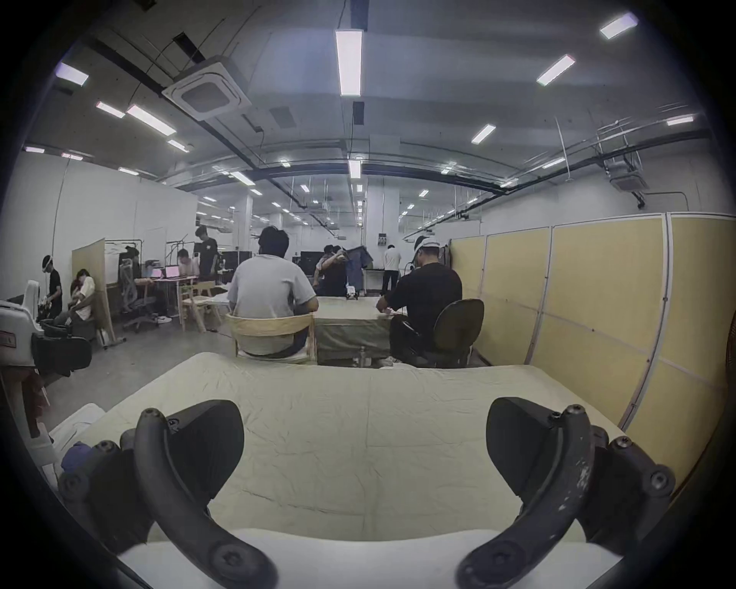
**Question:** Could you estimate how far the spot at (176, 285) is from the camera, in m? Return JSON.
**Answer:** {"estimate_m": 2.65}

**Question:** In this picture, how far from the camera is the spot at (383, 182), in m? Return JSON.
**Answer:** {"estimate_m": 6.16}

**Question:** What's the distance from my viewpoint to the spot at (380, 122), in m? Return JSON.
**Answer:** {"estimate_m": 5.12}

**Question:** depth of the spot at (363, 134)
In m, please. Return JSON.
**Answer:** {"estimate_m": 5.78}

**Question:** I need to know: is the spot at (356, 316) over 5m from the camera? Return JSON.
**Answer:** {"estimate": false}

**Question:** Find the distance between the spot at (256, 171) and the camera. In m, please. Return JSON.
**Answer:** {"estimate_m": 5.12}

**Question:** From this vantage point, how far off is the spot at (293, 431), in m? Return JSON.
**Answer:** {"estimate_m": 0.58}

